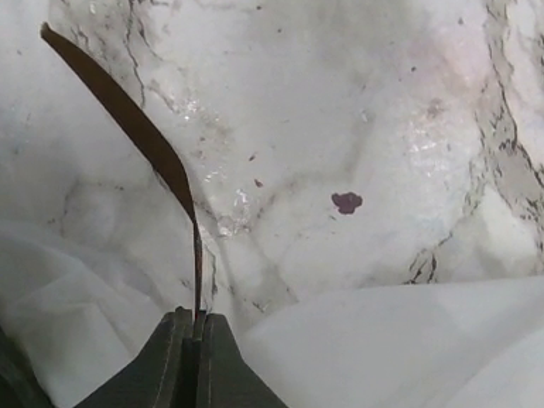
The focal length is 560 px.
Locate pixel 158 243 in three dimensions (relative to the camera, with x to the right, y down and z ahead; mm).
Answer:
(-39, 14, 189)

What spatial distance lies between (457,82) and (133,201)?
11.5cm

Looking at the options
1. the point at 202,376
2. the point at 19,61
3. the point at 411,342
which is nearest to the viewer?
the point at 202,376

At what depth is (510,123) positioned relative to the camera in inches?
7.43

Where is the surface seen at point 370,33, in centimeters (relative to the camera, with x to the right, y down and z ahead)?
(3.3, -5.7, 19.6)

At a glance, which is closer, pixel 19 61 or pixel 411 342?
pixel 411 342

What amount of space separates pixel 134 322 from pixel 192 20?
10.8 centimetres

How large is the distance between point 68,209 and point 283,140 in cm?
8.0

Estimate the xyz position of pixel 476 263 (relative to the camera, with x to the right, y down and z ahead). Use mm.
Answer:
(65, 19, 183)

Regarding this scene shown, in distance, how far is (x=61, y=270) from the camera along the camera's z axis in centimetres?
18.7

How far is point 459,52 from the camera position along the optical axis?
19.3 centimetres

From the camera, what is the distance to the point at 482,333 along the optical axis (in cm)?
17.7

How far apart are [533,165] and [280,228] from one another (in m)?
0.083

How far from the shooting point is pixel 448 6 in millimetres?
195

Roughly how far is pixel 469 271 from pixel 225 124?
0.094m

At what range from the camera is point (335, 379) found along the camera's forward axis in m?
0.178

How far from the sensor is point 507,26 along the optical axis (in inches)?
7.61

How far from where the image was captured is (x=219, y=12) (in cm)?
20.0

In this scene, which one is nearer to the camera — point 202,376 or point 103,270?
point 202,376

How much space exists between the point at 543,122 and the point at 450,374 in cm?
8.6

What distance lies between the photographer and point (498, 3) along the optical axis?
7.66 inches

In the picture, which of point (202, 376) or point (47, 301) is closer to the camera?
point (202, 376)

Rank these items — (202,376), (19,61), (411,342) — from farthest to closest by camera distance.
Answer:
1. (19,61)
2. (411,342)
3. (202,376)
